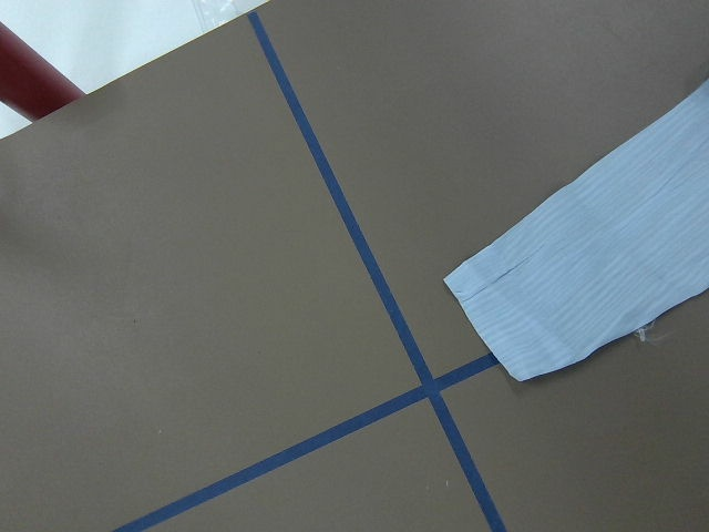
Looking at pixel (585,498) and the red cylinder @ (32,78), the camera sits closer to pixel (585,498).
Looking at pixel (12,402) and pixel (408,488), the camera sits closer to pixel (408,488).
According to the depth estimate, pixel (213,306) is 448 mm from the camera.
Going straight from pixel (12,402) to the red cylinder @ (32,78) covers 317 mm.
